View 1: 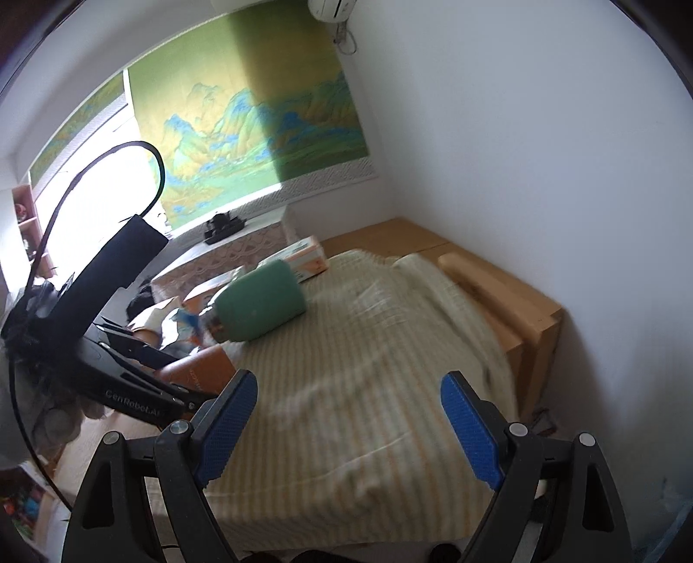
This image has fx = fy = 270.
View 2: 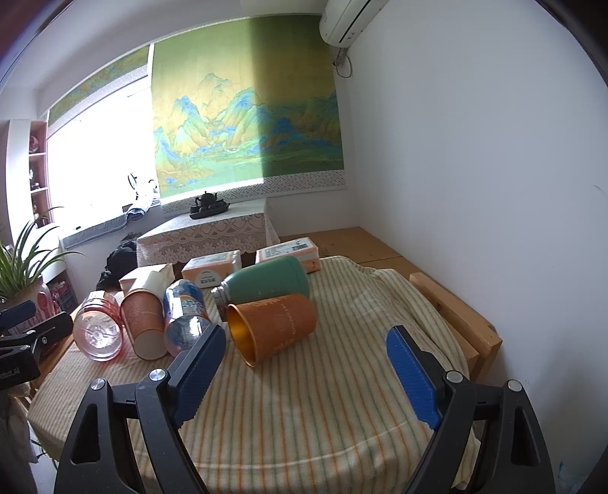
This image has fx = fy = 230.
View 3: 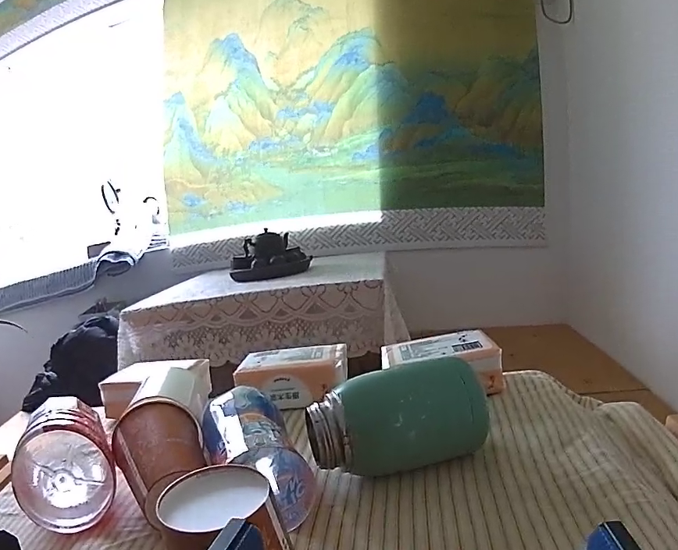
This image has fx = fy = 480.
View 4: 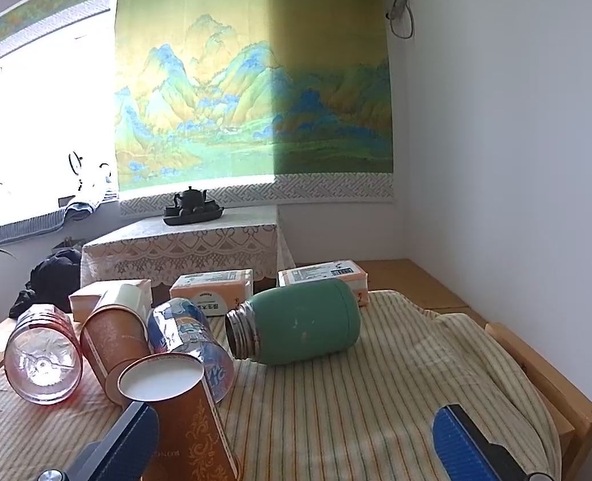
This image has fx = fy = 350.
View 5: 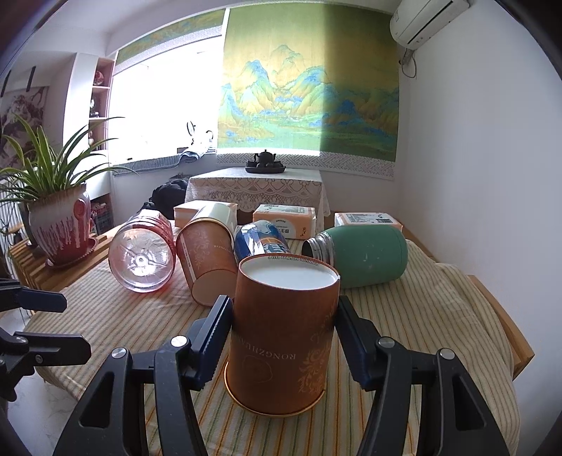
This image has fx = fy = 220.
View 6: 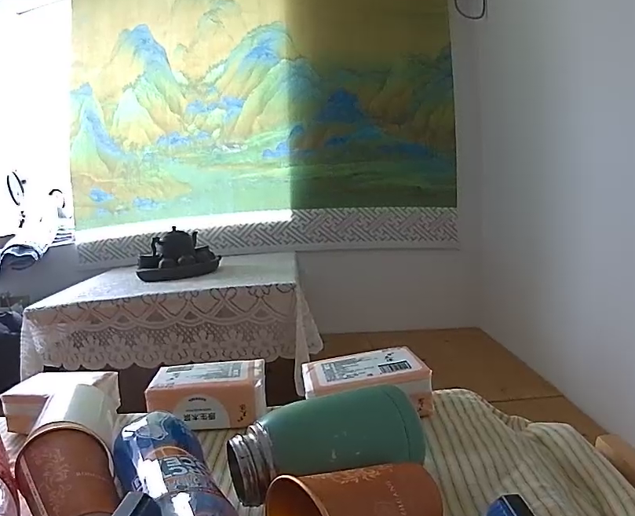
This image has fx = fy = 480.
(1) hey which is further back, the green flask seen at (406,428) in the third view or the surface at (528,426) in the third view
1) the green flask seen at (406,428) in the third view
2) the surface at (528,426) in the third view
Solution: 2)
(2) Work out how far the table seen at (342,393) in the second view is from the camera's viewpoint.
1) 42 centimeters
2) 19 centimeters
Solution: 2)
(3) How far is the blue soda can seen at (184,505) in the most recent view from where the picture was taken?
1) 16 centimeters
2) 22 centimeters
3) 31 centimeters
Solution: 2)
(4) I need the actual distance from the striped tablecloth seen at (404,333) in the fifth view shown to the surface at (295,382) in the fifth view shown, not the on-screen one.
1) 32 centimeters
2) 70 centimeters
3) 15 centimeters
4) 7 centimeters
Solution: 3)
